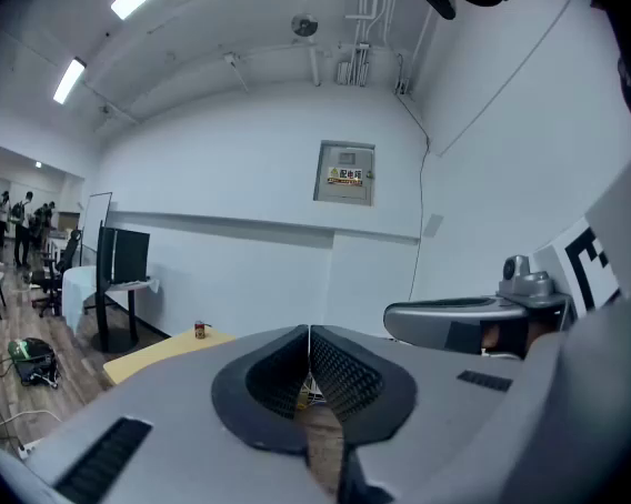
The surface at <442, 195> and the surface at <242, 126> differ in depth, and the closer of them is the surface at <442, 195>.
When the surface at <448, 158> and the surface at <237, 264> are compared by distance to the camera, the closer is the surface at <448, 158>.
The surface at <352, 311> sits 124 cm from the camera.
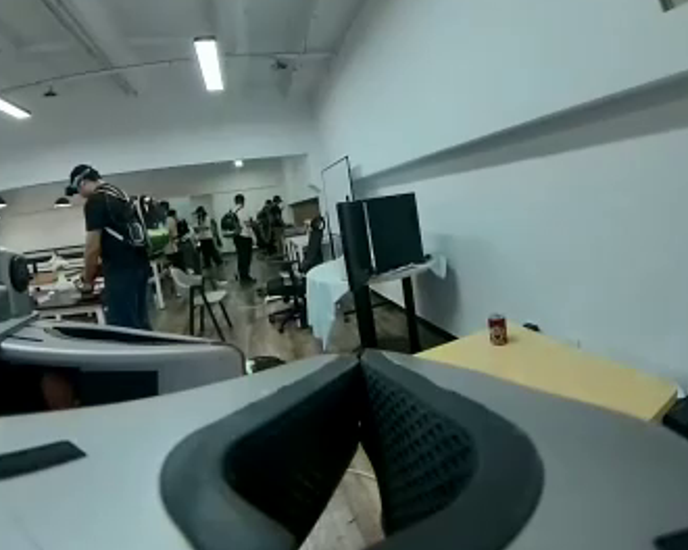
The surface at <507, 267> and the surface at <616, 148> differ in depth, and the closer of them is the surface at <616, 148>.
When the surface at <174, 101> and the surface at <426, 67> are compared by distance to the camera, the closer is the surface at <426, 67>.
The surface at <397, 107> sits 212 cm from the camera.
